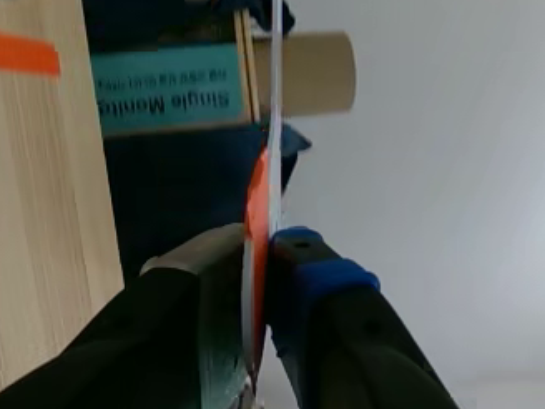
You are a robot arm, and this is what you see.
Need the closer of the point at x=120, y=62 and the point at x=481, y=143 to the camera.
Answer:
point at x=120, y=62
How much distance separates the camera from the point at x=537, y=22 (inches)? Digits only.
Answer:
44.7
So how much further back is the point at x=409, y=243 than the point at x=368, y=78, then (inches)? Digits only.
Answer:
17.1
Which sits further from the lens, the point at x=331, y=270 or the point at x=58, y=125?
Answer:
point at x=58, y=125
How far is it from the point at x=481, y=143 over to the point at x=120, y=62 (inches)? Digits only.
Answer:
39.7
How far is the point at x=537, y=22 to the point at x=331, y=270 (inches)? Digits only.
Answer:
46.5
